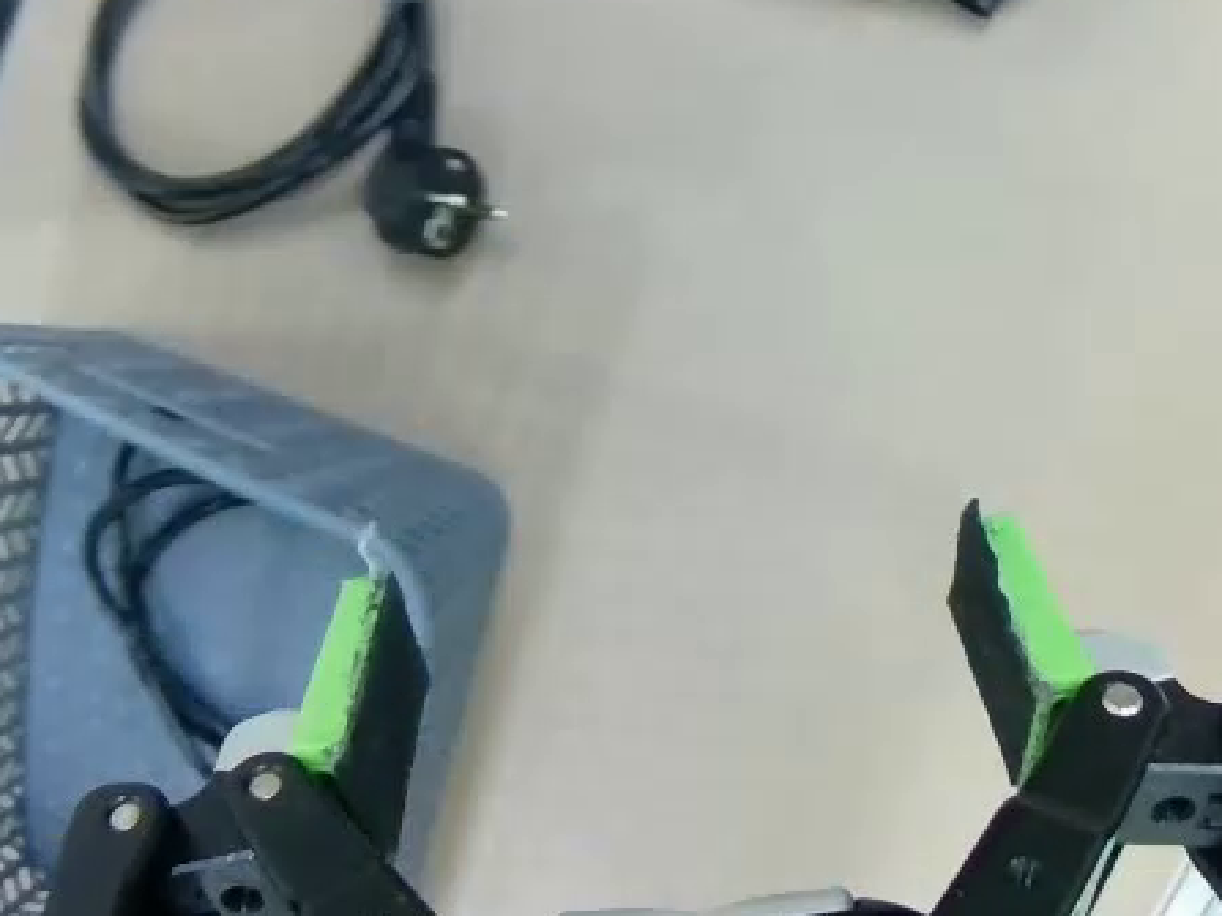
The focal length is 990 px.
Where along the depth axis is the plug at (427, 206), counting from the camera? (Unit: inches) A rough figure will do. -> roughly 12 inches
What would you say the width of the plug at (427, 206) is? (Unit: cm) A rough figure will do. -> roughly 4 centimeters
